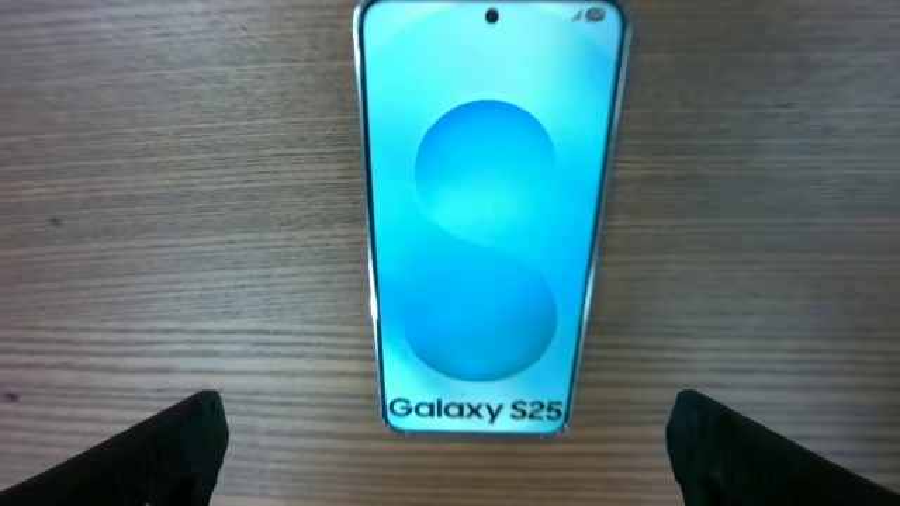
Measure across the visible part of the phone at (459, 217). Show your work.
Real size: about 7.0 cm
Edges: (369, 217), (601, 217)
Size in pixels = 601 - 369 = 232 px
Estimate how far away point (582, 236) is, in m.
0.140
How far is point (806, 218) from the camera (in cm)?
14.5
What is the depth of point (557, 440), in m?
0.183
